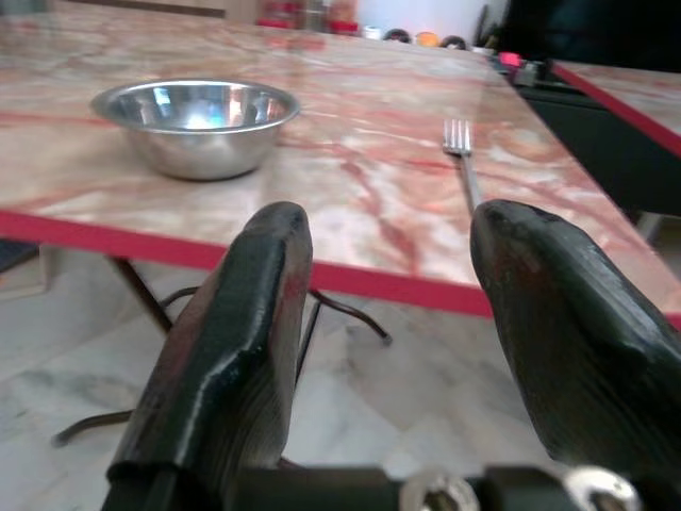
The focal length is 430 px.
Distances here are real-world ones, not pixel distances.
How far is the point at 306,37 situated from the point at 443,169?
0.840 metres

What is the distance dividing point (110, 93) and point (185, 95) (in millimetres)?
48

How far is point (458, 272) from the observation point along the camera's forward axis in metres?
0.220

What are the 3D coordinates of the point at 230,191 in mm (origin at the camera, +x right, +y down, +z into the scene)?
(-70, -37, 273)

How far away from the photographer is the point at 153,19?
3.641 feet

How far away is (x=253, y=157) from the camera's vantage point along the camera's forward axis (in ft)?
0.924

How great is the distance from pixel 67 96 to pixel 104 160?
0.594 ft

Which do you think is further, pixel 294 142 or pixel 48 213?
pixel 294 142

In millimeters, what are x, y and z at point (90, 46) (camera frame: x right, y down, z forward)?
(-394, -321, 678)

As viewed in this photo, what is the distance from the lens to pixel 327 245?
0.231m

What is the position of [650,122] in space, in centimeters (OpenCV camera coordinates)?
(42.8, -17.5, 59.2)

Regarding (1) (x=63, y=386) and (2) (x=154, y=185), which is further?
(1) (x=63, y=386)

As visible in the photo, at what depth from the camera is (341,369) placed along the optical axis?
111.0 cm

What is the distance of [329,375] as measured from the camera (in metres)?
1.088

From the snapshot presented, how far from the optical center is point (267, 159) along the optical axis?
0.324m

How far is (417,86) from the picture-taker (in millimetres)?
646

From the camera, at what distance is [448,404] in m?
1.035

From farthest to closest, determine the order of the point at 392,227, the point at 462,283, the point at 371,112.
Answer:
the point at 371,112 → the point at 392,227 → the point at 462,283

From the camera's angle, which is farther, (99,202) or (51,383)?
(51,383)

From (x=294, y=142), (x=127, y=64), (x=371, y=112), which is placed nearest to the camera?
(x=294, y=142)

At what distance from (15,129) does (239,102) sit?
0.583 feet

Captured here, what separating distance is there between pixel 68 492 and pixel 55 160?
0.772 m

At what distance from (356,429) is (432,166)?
2.477ft
